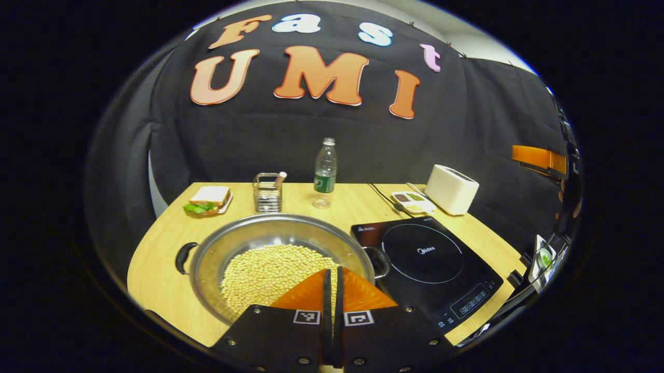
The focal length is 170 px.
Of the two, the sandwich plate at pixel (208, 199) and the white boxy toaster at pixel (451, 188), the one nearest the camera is the sandwich plate.
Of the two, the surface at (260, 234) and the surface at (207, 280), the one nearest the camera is the surface at (207, 280).
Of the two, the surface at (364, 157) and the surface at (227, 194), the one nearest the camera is the surface at (227, 194).
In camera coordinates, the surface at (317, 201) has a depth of 50 centimetres.
